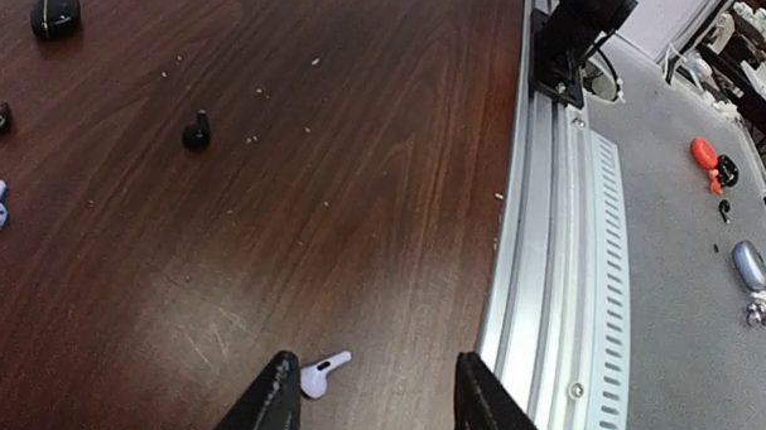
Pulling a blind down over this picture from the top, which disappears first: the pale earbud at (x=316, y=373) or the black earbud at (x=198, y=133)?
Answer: the black earbud
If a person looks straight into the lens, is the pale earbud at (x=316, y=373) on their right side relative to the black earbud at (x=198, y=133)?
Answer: no
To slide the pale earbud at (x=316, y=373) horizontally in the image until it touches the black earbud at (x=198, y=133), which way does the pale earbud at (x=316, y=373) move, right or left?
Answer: left
